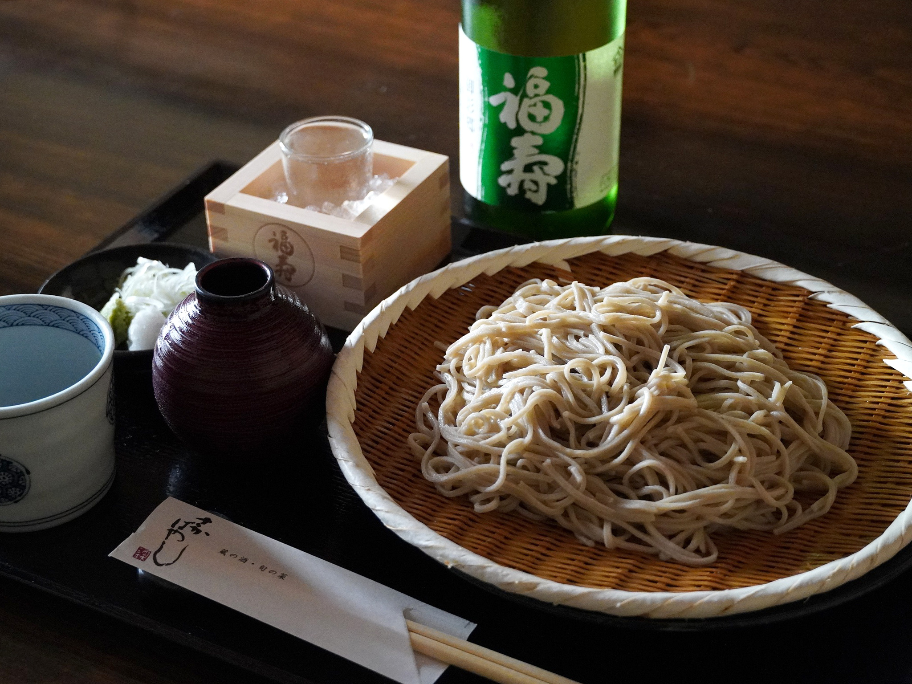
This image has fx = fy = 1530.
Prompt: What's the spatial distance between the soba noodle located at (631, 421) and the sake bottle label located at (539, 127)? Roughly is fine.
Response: 7 inches

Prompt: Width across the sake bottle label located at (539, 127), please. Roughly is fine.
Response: 3 inches

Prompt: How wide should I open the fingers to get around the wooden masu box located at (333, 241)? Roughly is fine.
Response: 4 inches

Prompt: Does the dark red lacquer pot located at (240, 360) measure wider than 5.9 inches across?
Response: No

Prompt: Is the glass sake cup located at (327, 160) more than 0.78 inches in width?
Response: Yes

